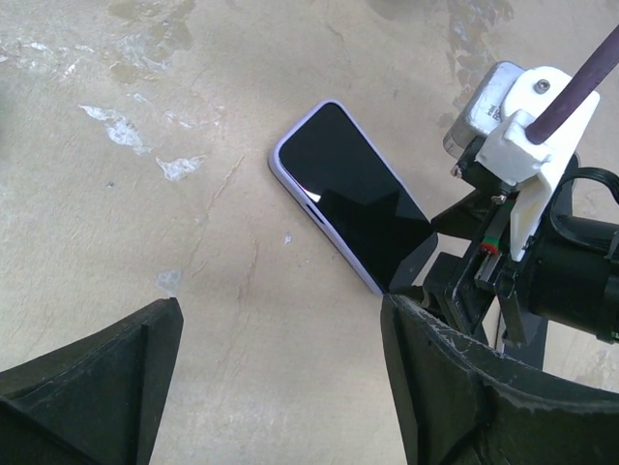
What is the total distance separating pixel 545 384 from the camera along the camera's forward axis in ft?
0.238

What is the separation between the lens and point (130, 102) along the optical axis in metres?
0.243

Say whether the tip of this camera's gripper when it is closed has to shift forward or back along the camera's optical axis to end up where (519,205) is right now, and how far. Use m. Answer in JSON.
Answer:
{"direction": "forward", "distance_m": 0.042}

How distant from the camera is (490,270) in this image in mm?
197

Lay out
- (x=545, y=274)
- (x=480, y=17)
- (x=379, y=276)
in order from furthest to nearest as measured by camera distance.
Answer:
(x=480, y=17)
(x=379, y=276)
(x=545, y=274)

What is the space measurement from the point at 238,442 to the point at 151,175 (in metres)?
0.180

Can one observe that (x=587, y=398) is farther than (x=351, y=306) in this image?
No

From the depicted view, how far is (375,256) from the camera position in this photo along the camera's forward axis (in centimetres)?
31.1

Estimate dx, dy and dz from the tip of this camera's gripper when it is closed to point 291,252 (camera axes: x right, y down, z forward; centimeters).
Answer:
(-0.3, -1.2, 14.6)

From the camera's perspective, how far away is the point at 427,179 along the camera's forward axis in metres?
0.361

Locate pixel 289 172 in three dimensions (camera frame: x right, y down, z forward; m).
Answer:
(-0.014, -0.040, 0.280)

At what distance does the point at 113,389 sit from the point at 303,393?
22.1 centimetres

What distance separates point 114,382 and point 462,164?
149mm

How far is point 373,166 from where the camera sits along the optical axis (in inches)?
12.37

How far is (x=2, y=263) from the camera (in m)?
0.210

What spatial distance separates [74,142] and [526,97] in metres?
0.225

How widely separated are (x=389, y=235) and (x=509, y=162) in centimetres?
16.0

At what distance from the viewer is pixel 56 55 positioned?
0.738 feet

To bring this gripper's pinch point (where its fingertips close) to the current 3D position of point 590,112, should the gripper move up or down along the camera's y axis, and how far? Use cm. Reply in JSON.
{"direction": "up", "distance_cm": 7.4}

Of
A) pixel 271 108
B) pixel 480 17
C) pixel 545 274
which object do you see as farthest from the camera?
pixel 480 17

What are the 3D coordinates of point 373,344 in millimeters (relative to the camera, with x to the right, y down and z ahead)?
(51, 88, 328)

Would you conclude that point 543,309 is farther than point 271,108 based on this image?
No

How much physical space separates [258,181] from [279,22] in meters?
0.115

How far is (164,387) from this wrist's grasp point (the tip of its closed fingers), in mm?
46

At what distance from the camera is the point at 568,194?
0.727ft

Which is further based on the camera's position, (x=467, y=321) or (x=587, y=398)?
(x=467, y=321)

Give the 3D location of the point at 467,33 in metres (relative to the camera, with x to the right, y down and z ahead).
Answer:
(0.149, -0.187, 0.392)
